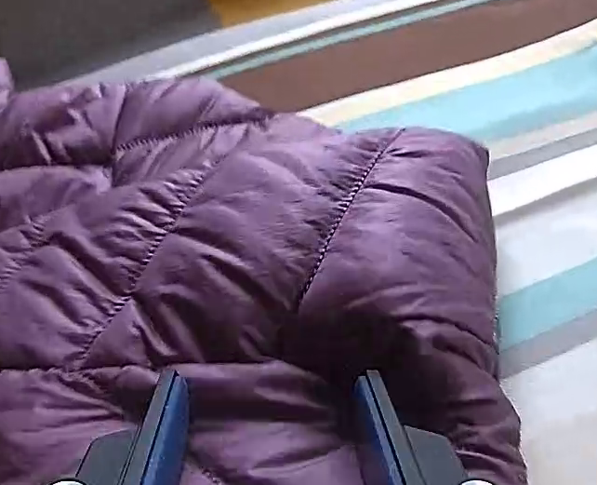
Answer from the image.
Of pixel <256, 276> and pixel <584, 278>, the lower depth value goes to pixel <256, 276>.
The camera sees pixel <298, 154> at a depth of 16 cm.
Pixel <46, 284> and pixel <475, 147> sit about 13 cm from each other.
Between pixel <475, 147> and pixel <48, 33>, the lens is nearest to pixel <475, 147>.
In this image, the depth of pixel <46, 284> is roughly 15 cm.
